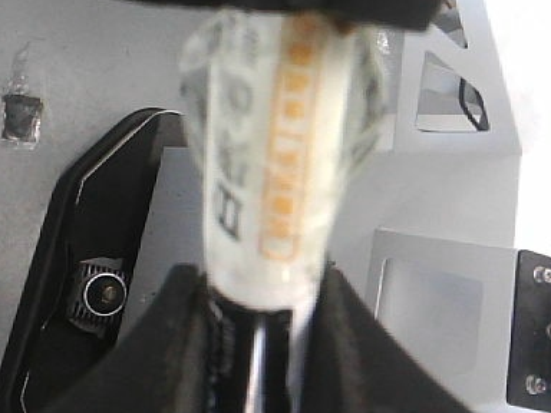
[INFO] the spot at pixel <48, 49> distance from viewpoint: 96.3 cm
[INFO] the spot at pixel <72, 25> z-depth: 98.0 cm
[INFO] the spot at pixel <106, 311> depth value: 81.9 cm
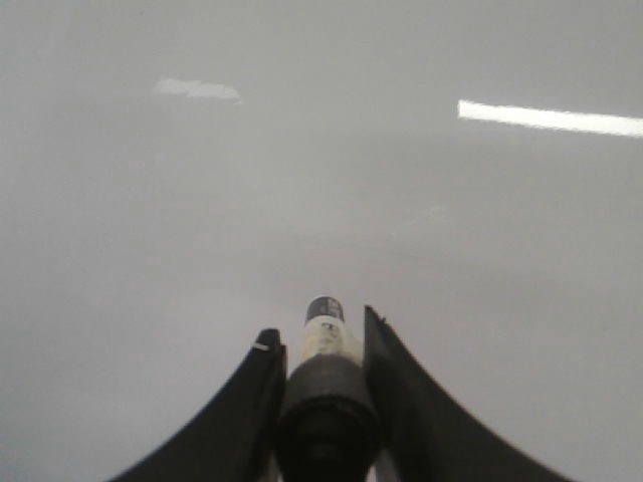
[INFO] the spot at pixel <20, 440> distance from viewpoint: 41.0 cm
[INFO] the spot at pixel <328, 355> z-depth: 9.8 cm
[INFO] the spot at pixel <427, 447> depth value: 6.8 cm
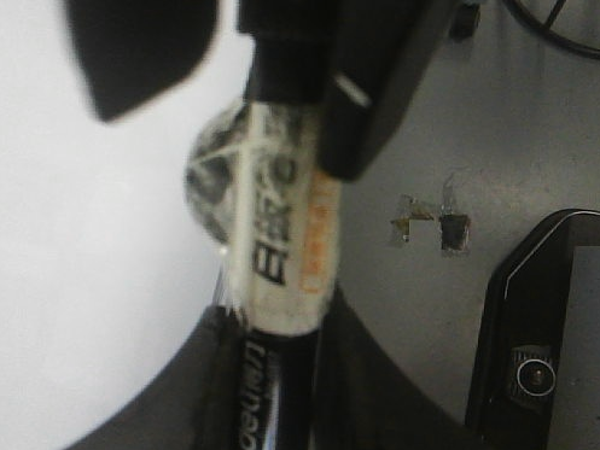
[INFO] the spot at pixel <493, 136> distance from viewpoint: 101.4 cm
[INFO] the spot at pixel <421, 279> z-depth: 100.4 cm
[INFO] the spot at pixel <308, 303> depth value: 10.6 cm
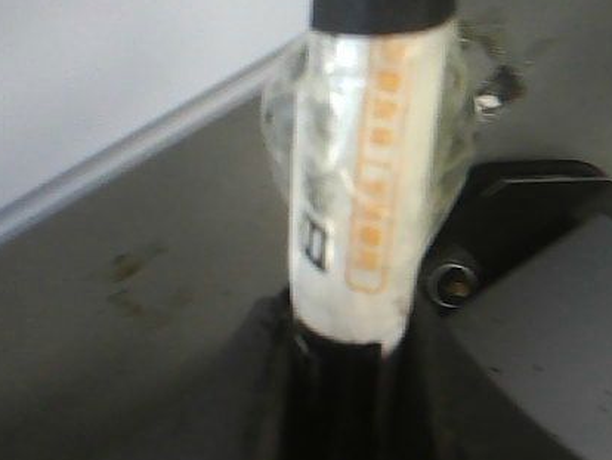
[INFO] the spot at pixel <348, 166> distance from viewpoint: 8.3 cm
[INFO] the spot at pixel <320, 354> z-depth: 10.0 cm
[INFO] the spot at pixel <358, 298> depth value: 9.2 cm
